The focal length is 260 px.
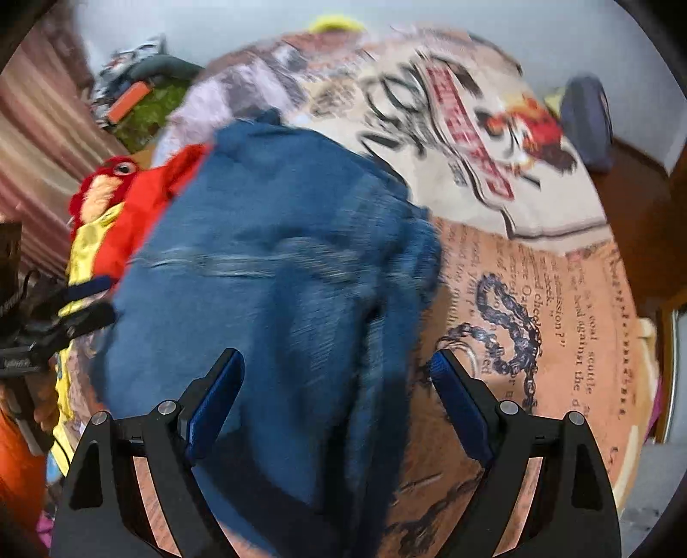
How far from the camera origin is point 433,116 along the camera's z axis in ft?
0.89

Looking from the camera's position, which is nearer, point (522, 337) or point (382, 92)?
point (522, 337)

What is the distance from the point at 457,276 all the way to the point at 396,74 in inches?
12.01

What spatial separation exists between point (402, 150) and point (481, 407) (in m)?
0.22

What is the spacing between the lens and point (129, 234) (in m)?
0.30

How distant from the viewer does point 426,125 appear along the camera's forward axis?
0.878 ft

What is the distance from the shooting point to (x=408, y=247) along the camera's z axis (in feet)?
0.48

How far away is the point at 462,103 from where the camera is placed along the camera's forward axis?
26.5cm

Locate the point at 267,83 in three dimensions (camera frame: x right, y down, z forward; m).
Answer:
(-0.130, -0.383, 0.384)

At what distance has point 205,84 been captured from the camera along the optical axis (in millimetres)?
399

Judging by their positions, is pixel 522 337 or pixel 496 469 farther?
pixel 522 337

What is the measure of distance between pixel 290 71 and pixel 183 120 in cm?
23.5

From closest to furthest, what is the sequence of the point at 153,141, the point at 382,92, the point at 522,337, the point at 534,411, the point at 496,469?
1. the point at 496,469
2. the point at 534,411
3. the point at 522,337
4. the point at 382,92
5. the point at 153,141

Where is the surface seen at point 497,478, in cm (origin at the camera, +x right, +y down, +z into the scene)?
(3.8, 4.5, 4.0)

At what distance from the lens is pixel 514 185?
21.5 centimetres

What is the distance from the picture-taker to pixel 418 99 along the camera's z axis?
270 millimetres

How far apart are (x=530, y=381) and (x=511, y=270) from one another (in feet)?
0.27

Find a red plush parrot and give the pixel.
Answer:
(107, 180)

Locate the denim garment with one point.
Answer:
(266, 257)
